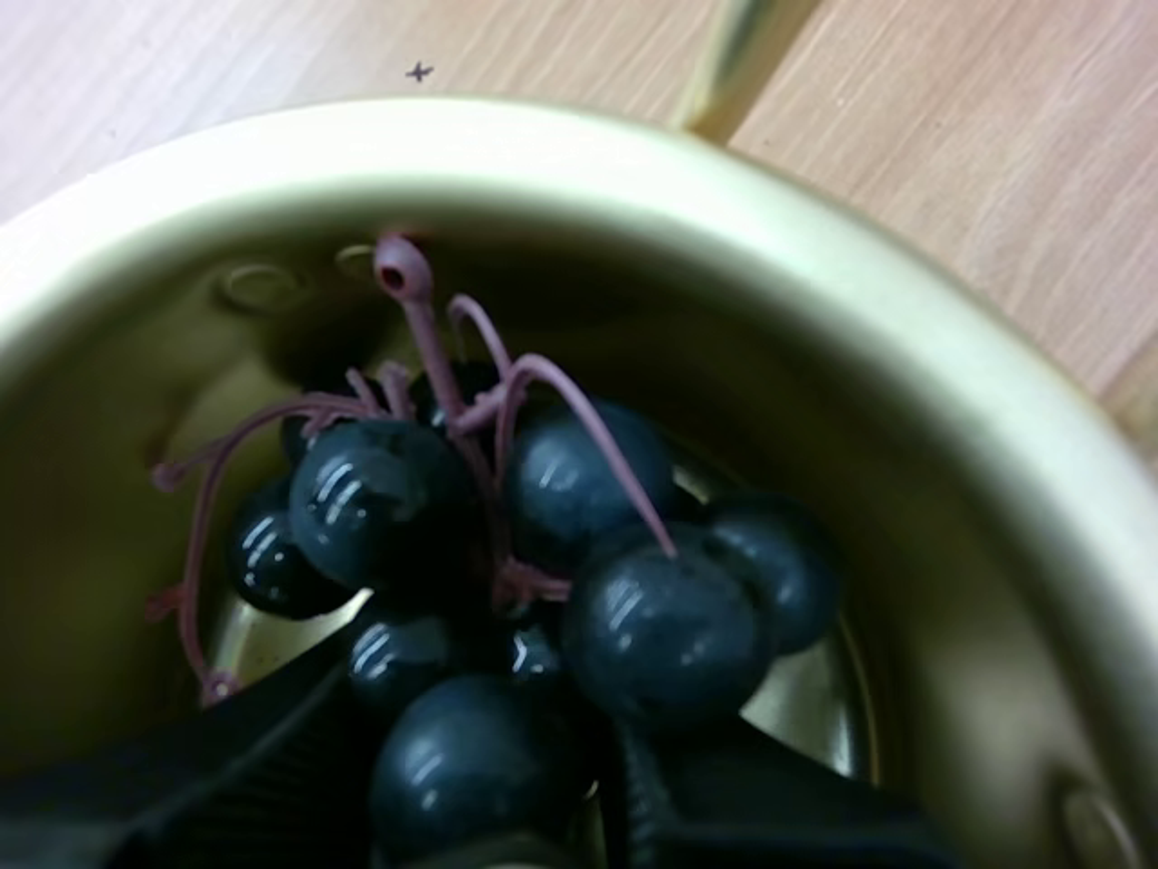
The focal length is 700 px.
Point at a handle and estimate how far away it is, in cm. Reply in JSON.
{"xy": [753, 35], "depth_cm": 14.0}
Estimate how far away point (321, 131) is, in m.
0.072
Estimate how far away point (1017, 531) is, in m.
0.060
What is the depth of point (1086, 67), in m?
0.130
